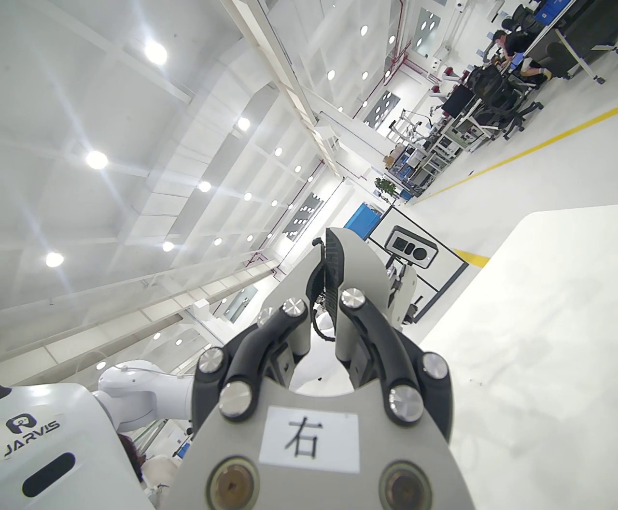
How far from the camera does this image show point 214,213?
4411 mm

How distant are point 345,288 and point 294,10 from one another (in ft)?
13.661

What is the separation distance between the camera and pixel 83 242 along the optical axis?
106.89 inches

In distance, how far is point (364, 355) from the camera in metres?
0.080

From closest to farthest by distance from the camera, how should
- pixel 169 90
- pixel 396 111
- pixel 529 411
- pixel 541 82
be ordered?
pixel 529 411 → pixel 169 90 → pixel 541 82 → pixel 396 111

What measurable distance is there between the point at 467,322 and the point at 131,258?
14.398 ft

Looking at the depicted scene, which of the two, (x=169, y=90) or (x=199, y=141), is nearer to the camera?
(x=169, y=90)

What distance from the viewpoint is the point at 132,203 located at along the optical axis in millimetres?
3004

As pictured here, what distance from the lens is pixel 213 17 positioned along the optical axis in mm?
2372

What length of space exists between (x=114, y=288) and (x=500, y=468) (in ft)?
15.596

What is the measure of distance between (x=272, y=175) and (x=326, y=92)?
2.033 m

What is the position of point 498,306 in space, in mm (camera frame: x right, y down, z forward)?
(336, 123, 404)

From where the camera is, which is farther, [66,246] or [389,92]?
[389,92]

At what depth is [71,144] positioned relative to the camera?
2.052 meters

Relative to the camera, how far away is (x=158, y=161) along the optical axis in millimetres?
2907

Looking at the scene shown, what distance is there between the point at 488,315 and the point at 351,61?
569.5cm

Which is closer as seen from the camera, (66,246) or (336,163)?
(66,246)

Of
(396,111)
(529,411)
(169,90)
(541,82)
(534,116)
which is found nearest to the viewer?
(529,411)

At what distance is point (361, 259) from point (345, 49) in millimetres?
5536

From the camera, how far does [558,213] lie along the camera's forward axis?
0.403 m

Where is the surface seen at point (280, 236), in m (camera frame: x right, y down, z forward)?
(-0.914, -0.093, 6.627)

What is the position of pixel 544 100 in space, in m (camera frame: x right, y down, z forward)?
(3.067, -1.835, 2.825)

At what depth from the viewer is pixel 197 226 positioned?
427.3 cm
